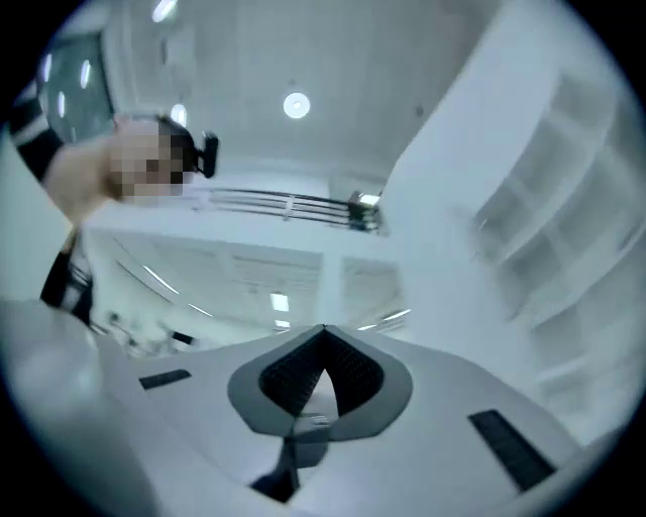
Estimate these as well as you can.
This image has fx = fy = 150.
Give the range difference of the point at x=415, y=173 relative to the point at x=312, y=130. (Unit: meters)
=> -1.70m
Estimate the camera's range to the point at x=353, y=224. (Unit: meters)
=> 2.79m
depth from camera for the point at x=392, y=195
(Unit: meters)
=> 2.34m
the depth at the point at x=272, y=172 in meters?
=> 3.79m
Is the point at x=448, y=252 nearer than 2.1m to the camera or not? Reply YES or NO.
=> YES
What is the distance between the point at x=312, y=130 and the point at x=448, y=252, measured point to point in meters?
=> 4.22m
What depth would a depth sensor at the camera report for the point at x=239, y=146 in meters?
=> 3.55m
